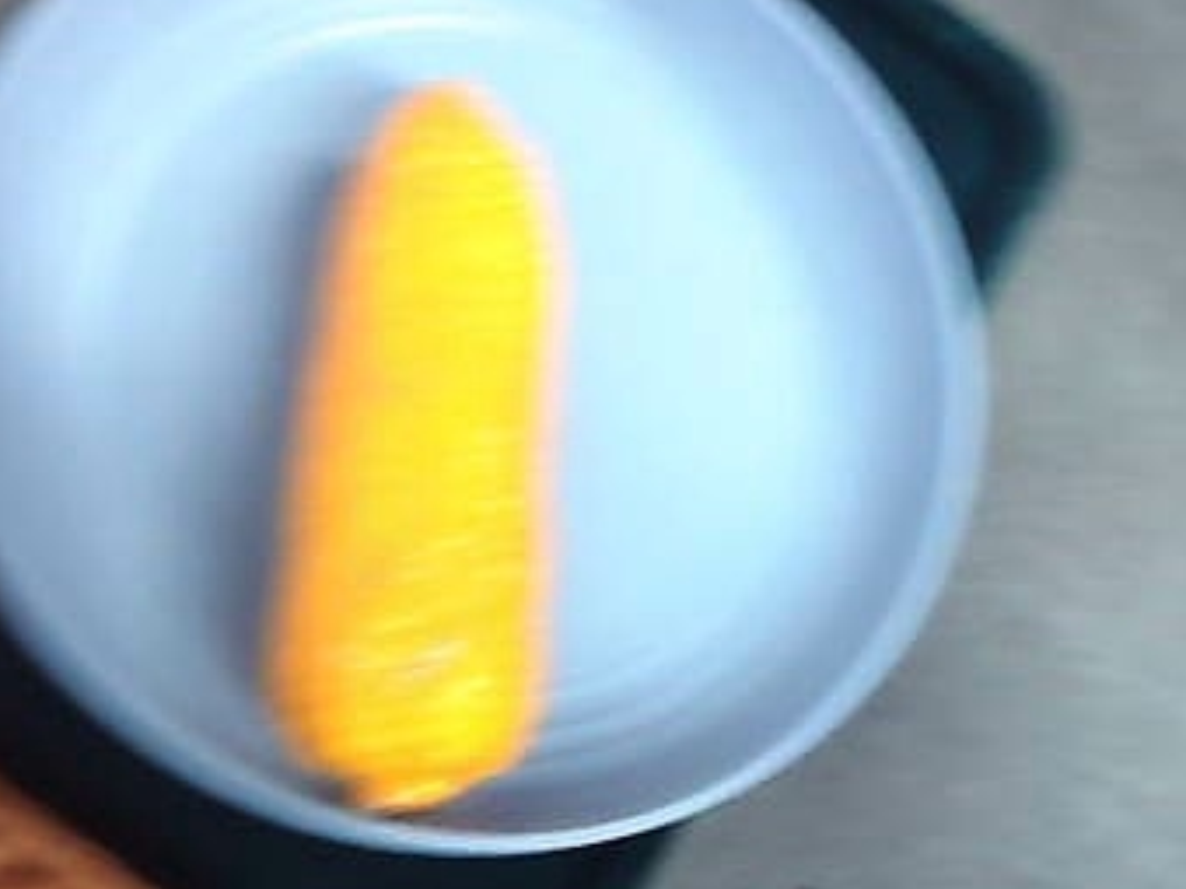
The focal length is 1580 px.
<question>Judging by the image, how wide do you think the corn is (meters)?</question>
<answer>about 0.049 meters</answer>
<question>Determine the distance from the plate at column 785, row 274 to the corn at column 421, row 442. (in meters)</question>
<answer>about 0.112 meters</answer>
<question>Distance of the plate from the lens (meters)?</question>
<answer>about 0.362 meters</answer>
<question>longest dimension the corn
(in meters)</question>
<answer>about 0.144 meters</answer>
